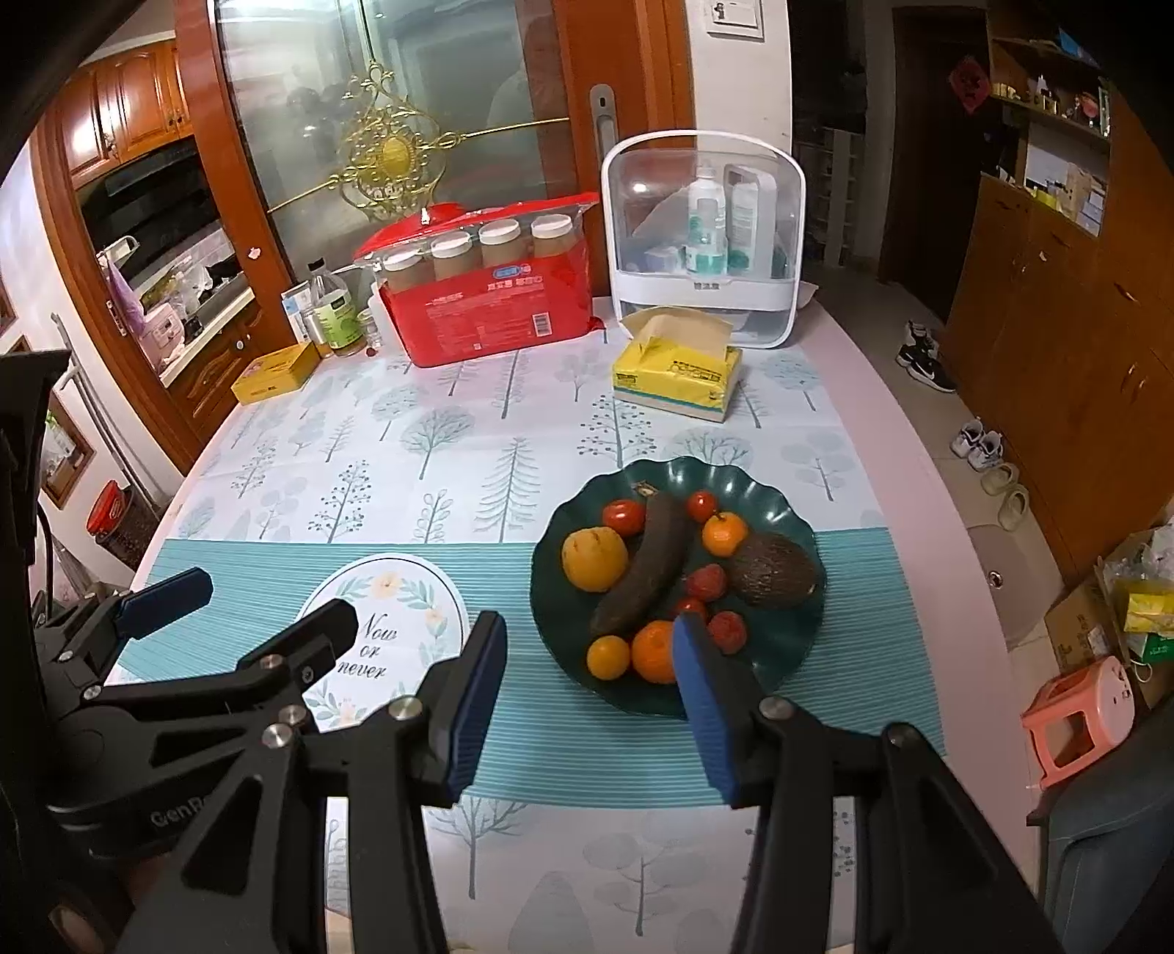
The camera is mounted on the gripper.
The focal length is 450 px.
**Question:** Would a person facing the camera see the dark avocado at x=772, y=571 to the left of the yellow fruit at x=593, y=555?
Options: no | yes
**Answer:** yes

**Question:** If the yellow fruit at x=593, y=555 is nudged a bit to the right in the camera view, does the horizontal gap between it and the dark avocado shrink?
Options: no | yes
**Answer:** yes

